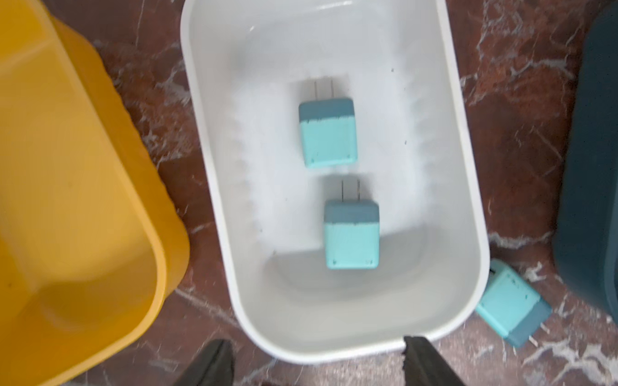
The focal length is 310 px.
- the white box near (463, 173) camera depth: 188 mm
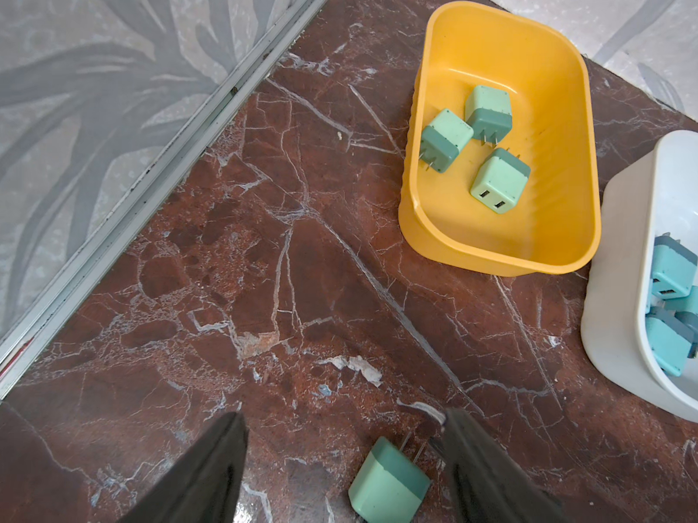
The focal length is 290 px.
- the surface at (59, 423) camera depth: 205 mm
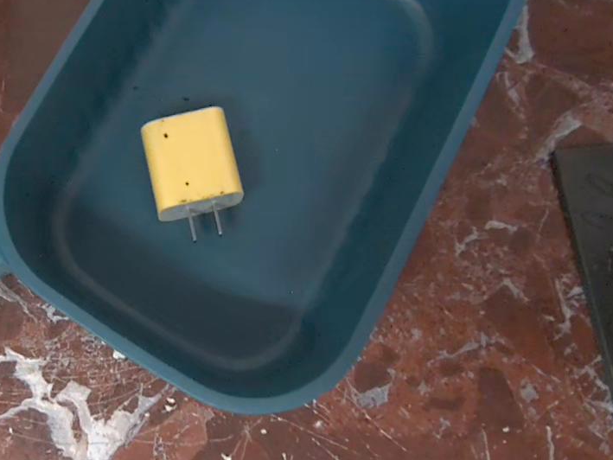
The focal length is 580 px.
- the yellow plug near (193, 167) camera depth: 275 mm
